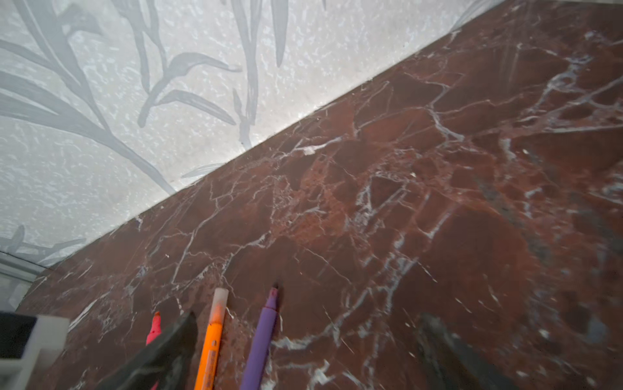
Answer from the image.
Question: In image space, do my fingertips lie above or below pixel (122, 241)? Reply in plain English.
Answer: The fingertips appear below pixel (122, 241) in the frame.

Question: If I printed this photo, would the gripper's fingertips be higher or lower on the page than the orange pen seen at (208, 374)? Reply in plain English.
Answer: In the photo, the gripper's fingertips appear higher than the orange pen seen at (208, 374).

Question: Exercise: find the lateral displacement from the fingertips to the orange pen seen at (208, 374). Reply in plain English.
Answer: The left-right offset of the orange pen seen at (208, 374) with respect to the end effector is 8.7 cm left.

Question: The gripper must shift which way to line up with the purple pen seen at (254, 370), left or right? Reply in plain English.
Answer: Horizontally, the purple pen seen at (254, 370) is offset from the gripper to the left.

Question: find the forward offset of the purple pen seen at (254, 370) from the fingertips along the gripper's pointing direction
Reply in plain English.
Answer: Depth-wise, along the approach, the purple pen seen at (254, 370) lies in front of the fingers by 4.5 cm.

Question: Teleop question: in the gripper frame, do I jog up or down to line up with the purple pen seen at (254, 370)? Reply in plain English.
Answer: To aim directly at the purple pen seen at (254, 370), the end effector must shift, in its own frame, down.

